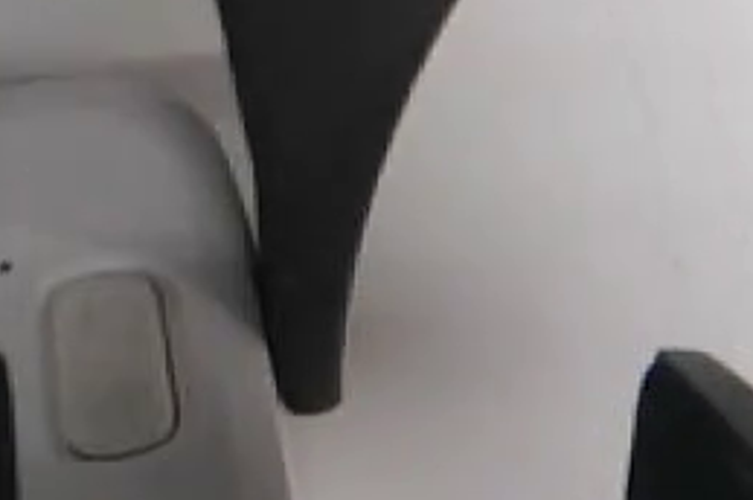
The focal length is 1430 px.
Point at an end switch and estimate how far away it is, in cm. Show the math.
Position in the image: (111, 367)
Endpoints: (96, 275), (122, 456)
Apparent size = sqrt((122 - 96)^2 + (456 - 275)^2) = 183 px
Physical size ≈ 1.9 cm
Distance from the camera = focal length * physical size / apparent size = 1430 * 1.9 / 183 = 14.8 cm
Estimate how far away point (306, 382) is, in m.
0.156
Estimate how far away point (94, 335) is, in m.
0.151
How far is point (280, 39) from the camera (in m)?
0.116
